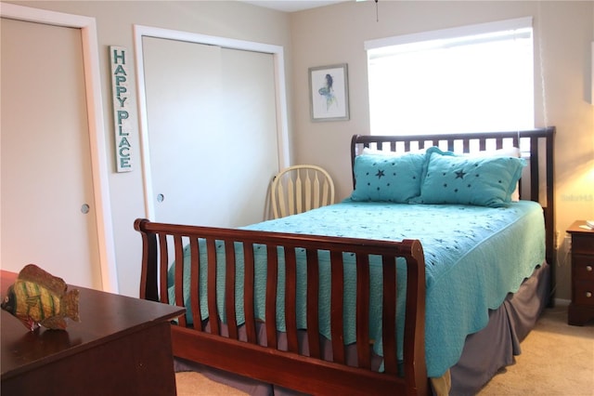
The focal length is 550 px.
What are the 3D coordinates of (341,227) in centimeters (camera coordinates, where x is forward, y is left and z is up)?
(287, -23, -15)

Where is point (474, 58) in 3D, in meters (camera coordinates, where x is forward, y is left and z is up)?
(3.89, -1.25, 0.98)

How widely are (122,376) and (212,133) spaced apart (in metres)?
3.01

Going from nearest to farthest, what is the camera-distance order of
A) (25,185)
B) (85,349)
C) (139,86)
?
(85,349)
(25,185)
(139,86)

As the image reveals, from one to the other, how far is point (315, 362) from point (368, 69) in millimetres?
2732

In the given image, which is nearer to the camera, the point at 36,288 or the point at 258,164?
the point at 36,288

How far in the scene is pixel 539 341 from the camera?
3.05 metres

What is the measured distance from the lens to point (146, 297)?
274 cm

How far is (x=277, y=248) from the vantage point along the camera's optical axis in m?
2.31

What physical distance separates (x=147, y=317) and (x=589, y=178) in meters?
3.18

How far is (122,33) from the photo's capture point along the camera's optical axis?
334 centimetres

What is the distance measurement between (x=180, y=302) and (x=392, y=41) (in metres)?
2.57

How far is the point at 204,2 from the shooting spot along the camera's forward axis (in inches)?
153

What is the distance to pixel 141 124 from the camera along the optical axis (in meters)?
3.45

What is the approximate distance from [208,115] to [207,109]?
46 mm

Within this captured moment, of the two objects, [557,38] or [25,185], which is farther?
[557,38]

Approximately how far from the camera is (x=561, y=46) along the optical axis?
3.49 m

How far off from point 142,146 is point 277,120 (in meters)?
1.47

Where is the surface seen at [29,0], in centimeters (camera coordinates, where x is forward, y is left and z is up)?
(285, 138, 102)

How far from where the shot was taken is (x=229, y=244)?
2445 mm

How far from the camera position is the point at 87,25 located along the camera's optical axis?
313cm

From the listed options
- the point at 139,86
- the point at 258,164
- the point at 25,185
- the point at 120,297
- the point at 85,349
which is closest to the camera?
the point at 85,349

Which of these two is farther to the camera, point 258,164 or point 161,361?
point 258,164
